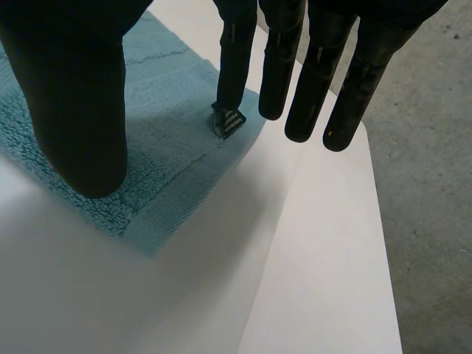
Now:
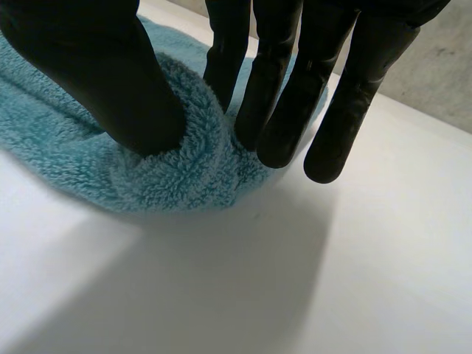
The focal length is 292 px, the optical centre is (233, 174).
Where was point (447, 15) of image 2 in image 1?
out of view
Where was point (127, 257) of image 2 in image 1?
out of view
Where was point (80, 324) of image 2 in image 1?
out of view
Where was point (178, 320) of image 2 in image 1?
out of view
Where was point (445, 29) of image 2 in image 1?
out of view
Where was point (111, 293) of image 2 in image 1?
out of view
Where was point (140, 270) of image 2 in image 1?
out of view
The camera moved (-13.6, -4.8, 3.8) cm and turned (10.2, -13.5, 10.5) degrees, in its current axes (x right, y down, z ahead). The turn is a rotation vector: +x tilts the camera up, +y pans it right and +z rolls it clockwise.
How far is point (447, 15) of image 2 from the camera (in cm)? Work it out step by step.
Match in image 1: out of view, so can't triangulate
Depth by eye ≈ 50.0 cm
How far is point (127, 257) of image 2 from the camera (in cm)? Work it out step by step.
Match in image 1: out of view, so can't triangulate
Depth by eye ≈ 24.6 cm
